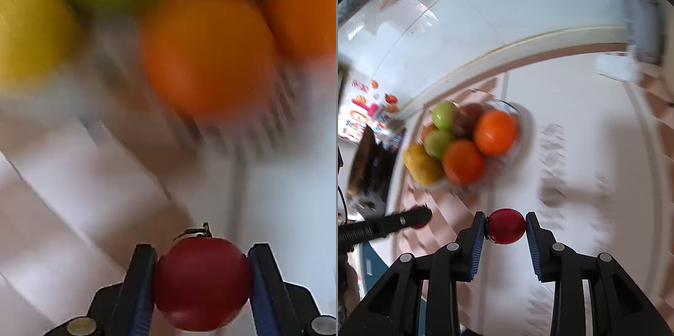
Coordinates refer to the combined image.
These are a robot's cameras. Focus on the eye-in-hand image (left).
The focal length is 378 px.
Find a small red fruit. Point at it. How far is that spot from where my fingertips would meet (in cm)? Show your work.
Where the fingertips would meet: pixel (198, 253), depth ≈ 13.1 cm
Small red fruit: pixel (200, 285), depth ≈ 10.7 cm
Forward = object depth - fingertip depth = 10.7 - 13.1 = -2.4 cm
Right of the fingertips ≈ 0.1 cm
Down from the fingertips ≈ 0.3 cm
Straight-line distance = √(forward² + right² + down²) = √((-2.4)² + 0.1² + 0.3²) = 2.4 cm
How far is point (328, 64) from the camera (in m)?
0.178
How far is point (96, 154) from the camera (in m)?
0.193
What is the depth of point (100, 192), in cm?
19.2
